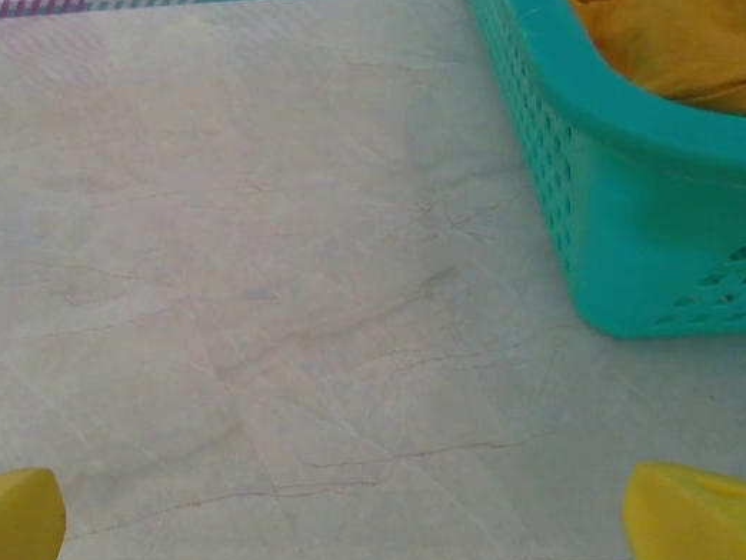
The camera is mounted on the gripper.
How far is the yellow cloth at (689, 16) from where the fingertips are? Answer in a sentence.
=> The yellow cloth is located 195 millimeters from the end effector's fingertips.
